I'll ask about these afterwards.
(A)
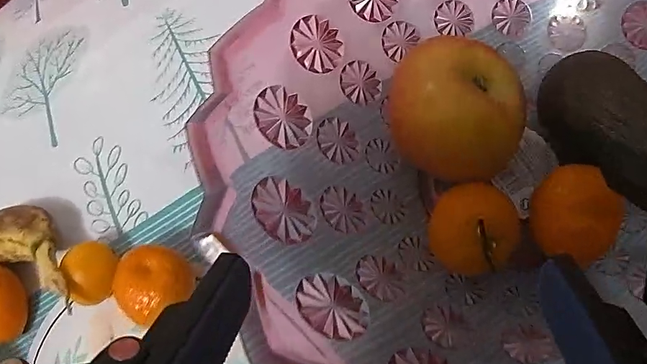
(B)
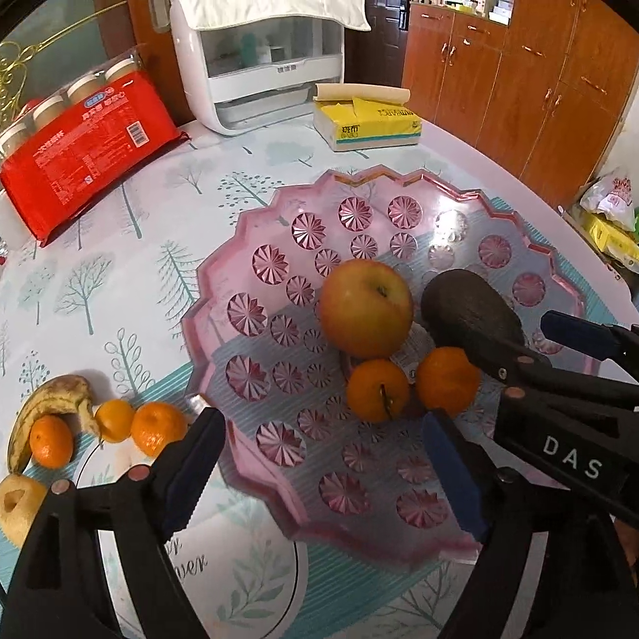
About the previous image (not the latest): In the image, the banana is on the left.
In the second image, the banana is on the left.
